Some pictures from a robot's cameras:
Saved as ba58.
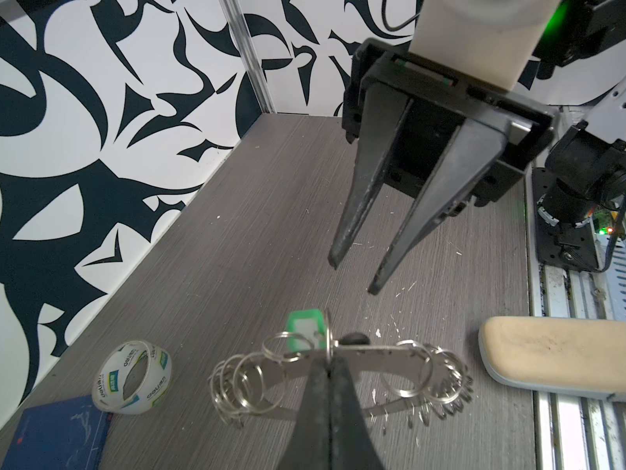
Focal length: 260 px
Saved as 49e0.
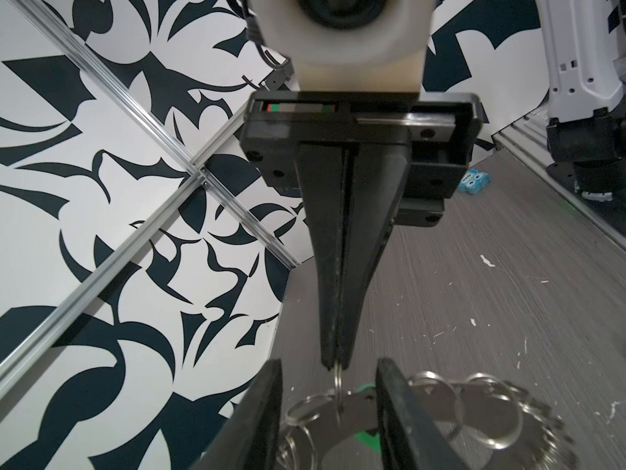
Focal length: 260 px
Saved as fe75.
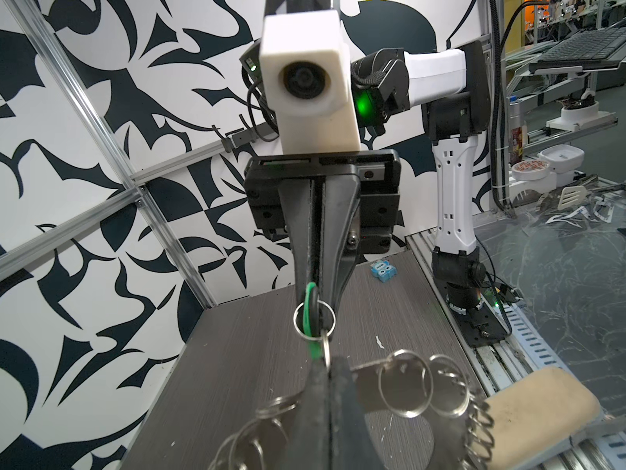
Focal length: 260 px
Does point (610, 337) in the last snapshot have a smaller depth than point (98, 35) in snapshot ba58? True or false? True
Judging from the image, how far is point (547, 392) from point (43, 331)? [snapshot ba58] 78.0 centimeters
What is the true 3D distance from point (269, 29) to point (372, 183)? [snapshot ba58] 79.0 centimeters
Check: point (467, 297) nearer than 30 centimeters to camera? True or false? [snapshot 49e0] False
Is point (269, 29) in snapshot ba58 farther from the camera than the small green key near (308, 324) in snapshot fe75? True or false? True
